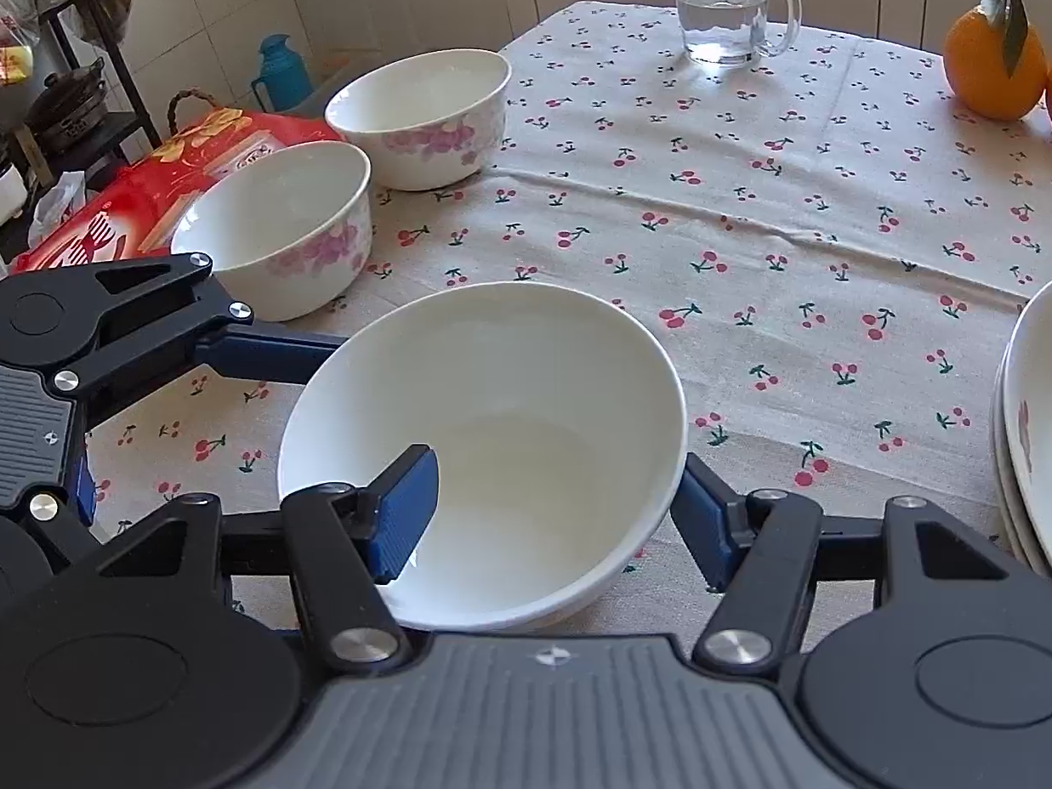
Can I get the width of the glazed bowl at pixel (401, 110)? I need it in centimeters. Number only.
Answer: 8.2
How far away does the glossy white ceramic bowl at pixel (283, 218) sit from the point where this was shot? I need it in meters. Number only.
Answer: 0.325
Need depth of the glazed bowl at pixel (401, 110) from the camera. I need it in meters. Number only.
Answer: 0.380
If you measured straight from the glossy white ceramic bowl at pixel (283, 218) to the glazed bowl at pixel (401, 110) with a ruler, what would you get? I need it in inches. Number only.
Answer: 4.3
